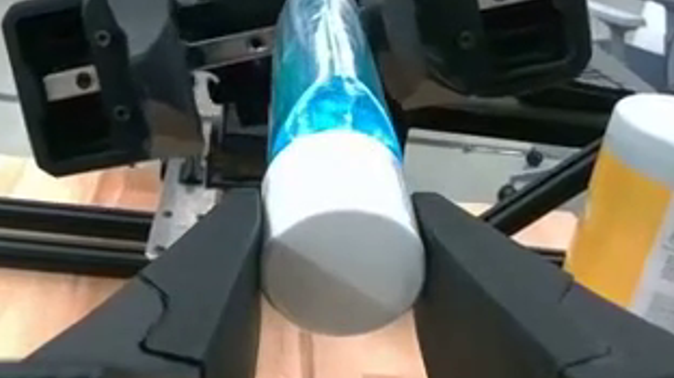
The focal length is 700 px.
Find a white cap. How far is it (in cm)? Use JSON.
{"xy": [342, 249], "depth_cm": 9.0}
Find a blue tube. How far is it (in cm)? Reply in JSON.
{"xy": [329, 91], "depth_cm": 11.5}
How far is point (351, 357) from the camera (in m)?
0.513
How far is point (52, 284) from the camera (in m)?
0.546
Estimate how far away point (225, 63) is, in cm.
23.3
